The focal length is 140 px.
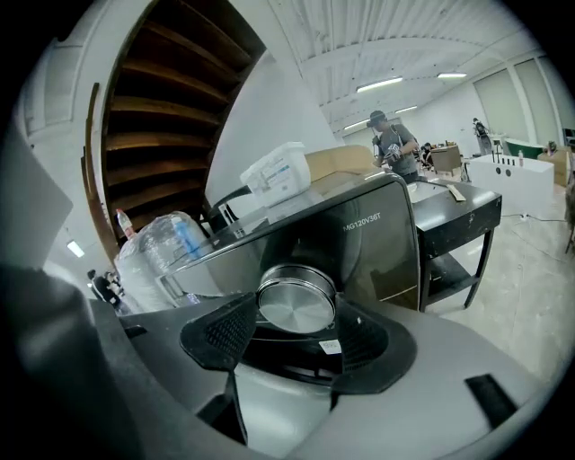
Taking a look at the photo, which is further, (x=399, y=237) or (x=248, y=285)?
(x=248, y=285)

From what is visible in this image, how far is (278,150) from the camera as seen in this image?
228mm

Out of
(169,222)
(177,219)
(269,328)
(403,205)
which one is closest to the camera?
(403,205)

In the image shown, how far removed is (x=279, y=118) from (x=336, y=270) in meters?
1.67

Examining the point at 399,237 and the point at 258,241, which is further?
the point at 258,241

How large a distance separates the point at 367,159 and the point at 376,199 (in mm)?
801

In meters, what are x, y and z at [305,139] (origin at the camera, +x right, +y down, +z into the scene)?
(0.145, -0.963, 1.315)

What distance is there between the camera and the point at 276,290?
0.09 m

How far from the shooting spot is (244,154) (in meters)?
1.41

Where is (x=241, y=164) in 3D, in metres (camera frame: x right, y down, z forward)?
(-0.610, -0.753, 1.465)

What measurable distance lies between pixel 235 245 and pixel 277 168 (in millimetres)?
196

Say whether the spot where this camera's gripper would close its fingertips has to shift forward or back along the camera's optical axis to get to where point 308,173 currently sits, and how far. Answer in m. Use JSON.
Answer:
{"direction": "forward", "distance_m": 0.164}

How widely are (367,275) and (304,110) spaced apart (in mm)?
1732

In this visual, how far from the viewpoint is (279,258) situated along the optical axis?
0.11 metres

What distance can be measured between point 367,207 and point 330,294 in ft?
0.20

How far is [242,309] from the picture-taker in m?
0.07

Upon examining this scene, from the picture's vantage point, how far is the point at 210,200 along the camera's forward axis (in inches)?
68.50

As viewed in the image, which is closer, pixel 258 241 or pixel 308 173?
pixel 258 241

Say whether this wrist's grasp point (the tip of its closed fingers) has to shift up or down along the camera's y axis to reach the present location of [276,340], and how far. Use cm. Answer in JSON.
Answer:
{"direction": "down", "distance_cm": 8.3}

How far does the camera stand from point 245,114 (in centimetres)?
120.9

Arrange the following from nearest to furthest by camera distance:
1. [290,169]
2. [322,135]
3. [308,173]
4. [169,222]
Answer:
[290,169] < [308,173] < [169,222] < [322,135]

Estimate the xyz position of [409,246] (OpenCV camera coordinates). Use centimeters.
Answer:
(8.2, 1.3, 7.7)

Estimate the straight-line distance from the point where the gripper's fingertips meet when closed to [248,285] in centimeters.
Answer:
3.2

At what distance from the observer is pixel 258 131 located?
50.76 inches

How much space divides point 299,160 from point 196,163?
1672 mm

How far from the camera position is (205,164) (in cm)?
142.0

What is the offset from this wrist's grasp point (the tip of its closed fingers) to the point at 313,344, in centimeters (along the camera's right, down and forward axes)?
(3.1, 8.4, 2.2)
